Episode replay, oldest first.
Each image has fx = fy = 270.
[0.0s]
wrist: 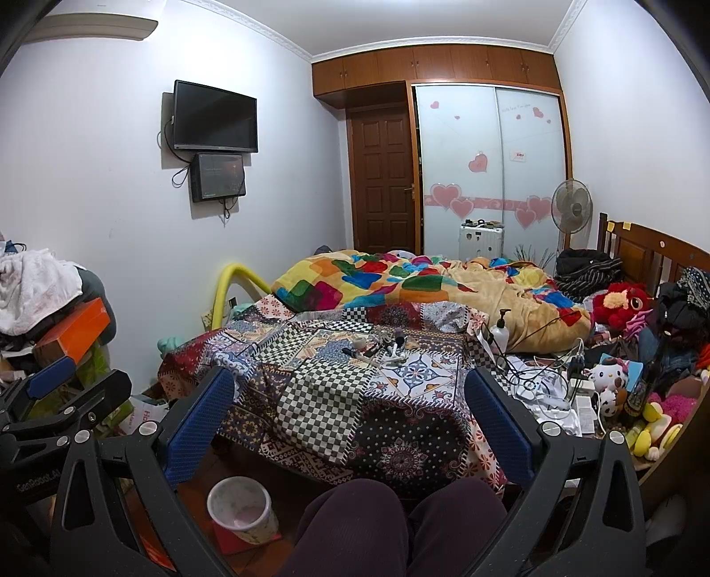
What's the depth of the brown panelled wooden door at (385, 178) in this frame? ~3.02 m
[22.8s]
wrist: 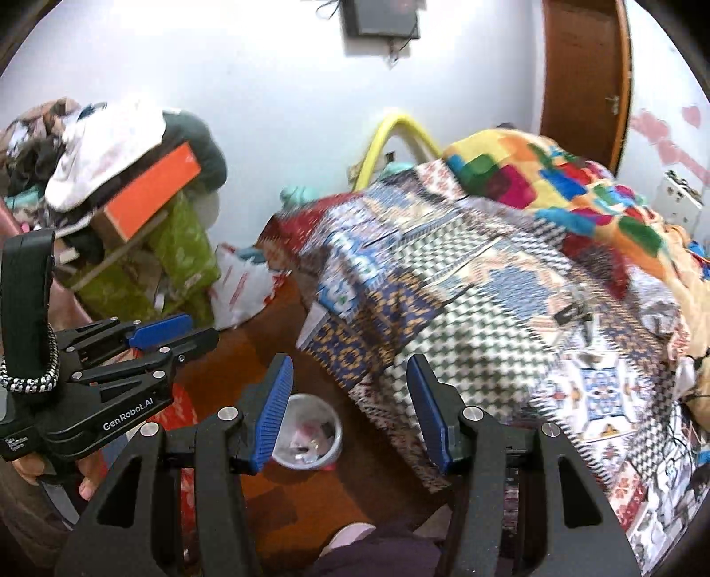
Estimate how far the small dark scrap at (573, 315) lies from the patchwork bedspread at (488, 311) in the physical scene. ~0.17 m
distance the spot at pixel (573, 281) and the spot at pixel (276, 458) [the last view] ~0.72 m
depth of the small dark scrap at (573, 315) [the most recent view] ~0.35 m
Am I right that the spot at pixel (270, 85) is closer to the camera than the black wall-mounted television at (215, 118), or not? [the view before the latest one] nope
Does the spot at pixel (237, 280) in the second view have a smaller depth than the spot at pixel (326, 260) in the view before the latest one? yep
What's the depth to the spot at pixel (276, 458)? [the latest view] ~0.52 m
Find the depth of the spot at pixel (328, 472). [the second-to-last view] ~0.54 m
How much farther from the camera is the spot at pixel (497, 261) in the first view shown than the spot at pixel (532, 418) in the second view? 1.18 m
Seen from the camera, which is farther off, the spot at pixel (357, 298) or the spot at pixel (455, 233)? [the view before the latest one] the spot at pixel (455, 233)
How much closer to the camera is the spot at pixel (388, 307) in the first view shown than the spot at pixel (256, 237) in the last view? 0.27 m
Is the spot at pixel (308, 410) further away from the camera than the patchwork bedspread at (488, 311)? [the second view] yep
